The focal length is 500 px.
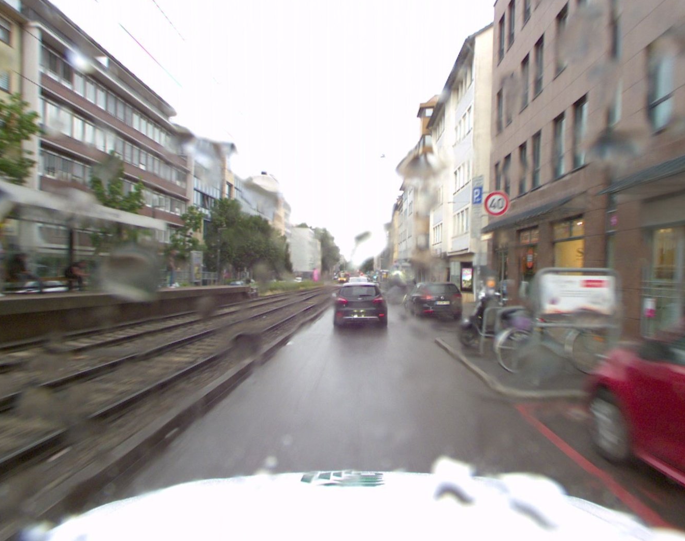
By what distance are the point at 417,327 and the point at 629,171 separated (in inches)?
277

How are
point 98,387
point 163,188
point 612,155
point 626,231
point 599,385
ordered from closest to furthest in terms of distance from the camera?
point 599,385 < point 98,387 < point 626,231 < point 612,155 < point 163,188

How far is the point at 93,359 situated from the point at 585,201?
12853 millimetres

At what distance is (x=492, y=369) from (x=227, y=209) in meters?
56.6

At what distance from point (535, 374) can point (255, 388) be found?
4039 mm

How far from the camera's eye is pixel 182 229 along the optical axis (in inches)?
1899

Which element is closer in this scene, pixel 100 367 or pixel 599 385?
pixel 599 385

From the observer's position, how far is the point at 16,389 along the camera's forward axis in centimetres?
711

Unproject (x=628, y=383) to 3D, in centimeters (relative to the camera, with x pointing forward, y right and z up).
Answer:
(392, 222, -87)

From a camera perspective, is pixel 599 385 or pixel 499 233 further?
pixel 499 233

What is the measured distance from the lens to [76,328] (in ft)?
50.3

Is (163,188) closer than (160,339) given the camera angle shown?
No

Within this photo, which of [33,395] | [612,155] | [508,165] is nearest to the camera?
[33,395]

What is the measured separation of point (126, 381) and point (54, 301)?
6.76 metres

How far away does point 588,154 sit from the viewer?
45.7 ft

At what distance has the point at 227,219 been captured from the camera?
60.2 metres

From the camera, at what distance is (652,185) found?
1071cm

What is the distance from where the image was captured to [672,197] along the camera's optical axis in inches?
400

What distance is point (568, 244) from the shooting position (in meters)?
17.1

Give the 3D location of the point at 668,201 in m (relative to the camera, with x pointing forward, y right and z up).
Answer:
(10.31, 6.59, 1.36)

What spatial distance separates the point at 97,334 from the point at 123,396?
796 centimetres

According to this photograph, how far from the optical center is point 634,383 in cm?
387

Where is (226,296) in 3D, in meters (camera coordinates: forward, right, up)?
(32.52, -7.53, -1.68)
